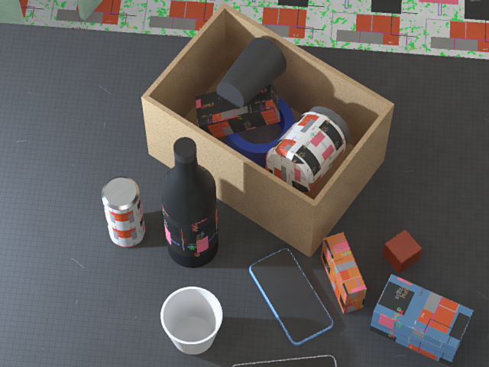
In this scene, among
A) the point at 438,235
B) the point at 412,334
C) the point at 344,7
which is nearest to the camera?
the point at 412,334

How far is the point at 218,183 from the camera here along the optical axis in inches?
80.21

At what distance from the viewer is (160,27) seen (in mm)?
3175

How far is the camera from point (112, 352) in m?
1.97

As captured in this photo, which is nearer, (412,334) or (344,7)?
(412,334)

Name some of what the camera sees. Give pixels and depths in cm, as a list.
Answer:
- cube [402, 251]: 200.0 cm
- cup [192, 319]: 199.0 cm

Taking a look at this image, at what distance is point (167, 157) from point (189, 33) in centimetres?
112.7

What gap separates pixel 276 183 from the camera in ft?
6.26

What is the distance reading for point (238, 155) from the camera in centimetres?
192.4

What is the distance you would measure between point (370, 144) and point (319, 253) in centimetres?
18.7

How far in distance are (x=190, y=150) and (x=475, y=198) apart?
1.711ft

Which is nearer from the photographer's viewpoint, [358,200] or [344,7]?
[358,200]

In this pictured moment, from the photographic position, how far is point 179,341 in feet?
6.23

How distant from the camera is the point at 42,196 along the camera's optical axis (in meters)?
2.08

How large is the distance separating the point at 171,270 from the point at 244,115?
0.825 ft

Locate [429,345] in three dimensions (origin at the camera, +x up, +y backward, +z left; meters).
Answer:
(-0.227, -1.931, -0.259)

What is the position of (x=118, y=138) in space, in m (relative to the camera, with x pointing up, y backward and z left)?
(0.070, -2.132, 0.194)

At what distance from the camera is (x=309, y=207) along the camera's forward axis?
1.90 m
